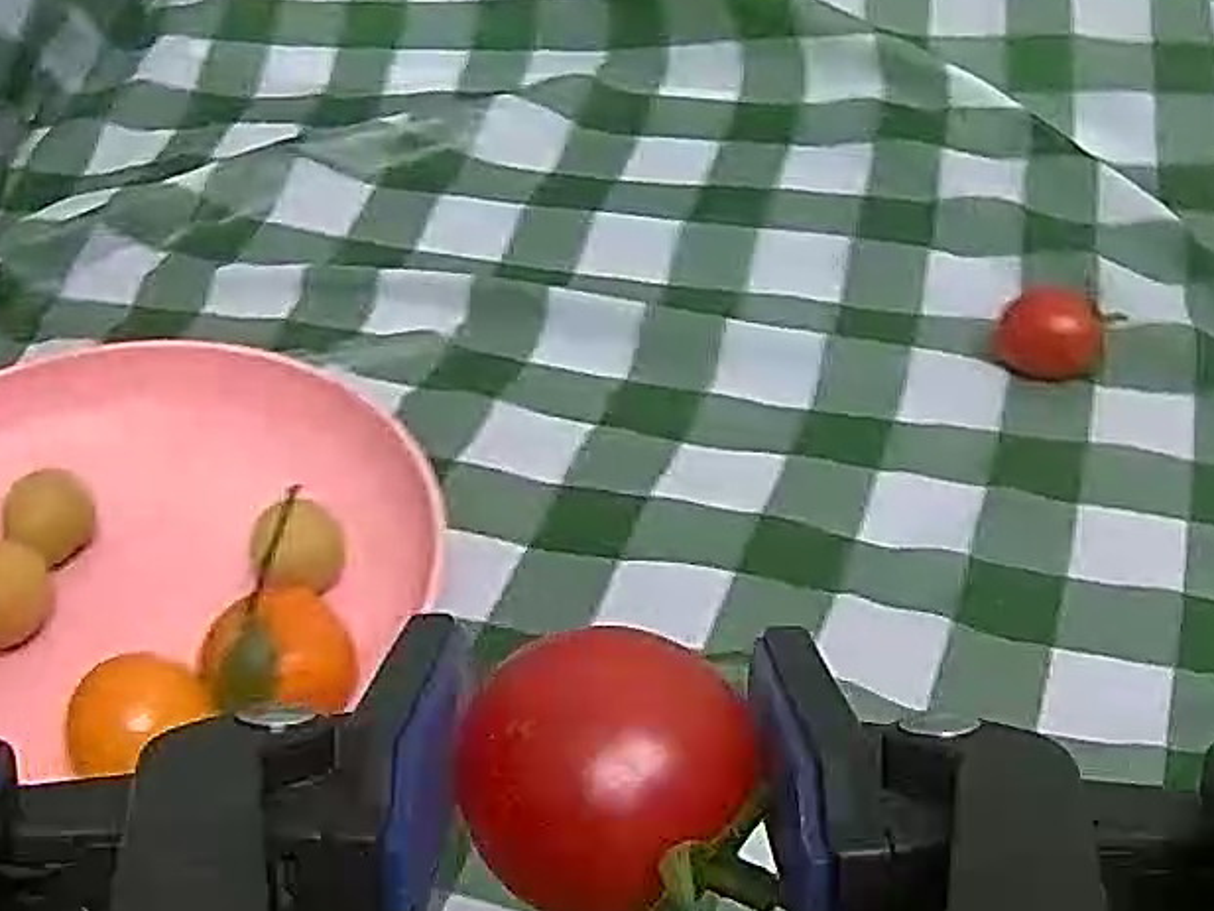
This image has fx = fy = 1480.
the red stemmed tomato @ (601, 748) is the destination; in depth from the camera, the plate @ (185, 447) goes closer
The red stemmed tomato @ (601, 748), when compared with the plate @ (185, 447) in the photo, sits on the right.
